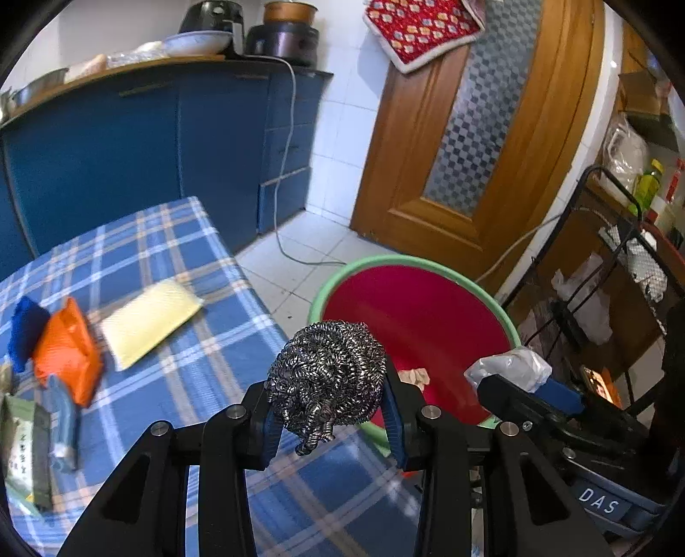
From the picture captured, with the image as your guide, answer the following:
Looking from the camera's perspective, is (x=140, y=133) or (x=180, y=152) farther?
(x=180, y=152)

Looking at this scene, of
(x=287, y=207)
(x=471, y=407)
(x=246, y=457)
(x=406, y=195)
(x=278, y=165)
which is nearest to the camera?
(x=246, y=457)

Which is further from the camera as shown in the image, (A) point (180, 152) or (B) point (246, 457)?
(A) point (180, 152)

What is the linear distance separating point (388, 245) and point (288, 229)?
0.51m

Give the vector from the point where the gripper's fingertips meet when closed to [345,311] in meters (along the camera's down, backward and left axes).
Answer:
(-0.010, -0.218, -0.012)

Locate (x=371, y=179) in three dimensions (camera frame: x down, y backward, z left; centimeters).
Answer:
(-51.4, -111.8, -15.8)

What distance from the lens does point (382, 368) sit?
0.10m

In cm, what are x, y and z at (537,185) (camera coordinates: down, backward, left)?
(-45.8, -81.6, -85.4)

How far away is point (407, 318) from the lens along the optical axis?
1.346 feet

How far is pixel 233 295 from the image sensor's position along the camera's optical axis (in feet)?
0.74

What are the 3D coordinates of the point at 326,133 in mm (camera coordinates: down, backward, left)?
(-775, -1122, 51)

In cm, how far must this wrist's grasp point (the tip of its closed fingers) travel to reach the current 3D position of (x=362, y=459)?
7.7

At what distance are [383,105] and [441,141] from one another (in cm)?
28.7

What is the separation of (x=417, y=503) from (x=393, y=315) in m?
0.30

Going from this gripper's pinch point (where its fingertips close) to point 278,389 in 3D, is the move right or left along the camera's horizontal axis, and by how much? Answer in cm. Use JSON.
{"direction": "left", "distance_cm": 2.0}

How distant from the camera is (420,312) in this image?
1.287 ft

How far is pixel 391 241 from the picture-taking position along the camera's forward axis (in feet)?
4.21

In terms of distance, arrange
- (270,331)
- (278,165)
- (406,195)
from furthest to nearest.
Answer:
(406,195)
(278,165)
(270,331)

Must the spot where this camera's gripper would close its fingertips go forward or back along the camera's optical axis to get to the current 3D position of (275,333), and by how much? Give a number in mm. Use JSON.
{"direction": "forward", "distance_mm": 76}

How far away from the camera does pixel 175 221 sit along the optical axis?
0.959 feet

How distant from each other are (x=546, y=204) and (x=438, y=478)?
1267 millimetres

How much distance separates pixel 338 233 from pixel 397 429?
132.6 cm

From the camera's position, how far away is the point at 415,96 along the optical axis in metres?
0.80

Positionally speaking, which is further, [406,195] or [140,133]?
[406,195]

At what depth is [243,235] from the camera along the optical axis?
1067 mm

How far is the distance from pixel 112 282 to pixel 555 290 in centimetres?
72.0

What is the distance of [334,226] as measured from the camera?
139.5 cm
